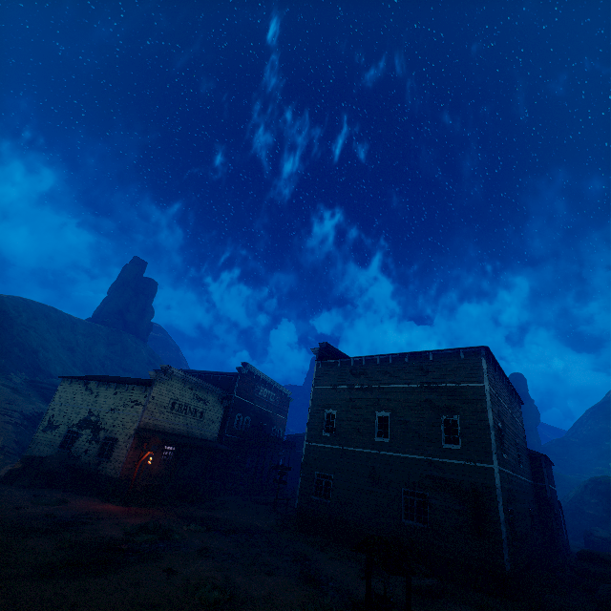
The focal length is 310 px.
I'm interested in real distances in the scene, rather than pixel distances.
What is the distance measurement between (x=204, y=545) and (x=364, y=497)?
916 cm

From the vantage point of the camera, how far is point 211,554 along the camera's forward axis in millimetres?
12203

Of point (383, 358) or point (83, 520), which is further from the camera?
point (383, 358)

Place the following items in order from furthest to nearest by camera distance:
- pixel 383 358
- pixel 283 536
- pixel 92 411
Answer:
pixel 92 411 > pixel 383 358 > pixel 283 536

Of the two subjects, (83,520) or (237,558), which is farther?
(83,520)

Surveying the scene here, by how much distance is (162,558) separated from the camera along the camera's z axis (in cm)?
1089

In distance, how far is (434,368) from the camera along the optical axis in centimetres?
1867

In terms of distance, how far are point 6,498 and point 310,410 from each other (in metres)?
17.3

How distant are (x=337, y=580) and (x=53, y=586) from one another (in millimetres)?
9292

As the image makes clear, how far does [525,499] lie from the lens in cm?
1964

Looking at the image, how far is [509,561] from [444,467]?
414cm

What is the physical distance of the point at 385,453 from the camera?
1827 cm

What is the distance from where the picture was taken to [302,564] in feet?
42.7

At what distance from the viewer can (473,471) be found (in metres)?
15.3

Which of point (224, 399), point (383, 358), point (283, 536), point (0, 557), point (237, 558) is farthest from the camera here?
point (224, 399)

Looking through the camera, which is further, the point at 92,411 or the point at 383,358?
the point at 92,411

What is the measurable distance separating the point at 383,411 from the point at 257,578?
1129cm

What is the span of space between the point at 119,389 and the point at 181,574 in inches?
693

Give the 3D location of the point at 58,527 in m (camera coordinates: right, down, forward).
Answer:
(-10.09, 9.08, 12.49)

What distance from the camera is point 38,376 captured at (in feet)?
164

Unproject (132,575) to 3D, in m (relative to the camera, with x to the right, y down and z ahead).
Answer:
(-5.28, 8.22, 9.31)

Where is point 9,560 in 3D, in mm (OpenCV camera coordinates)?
(-8657, 7458, 8922)

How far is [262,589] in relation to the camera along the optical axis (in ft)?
32.5
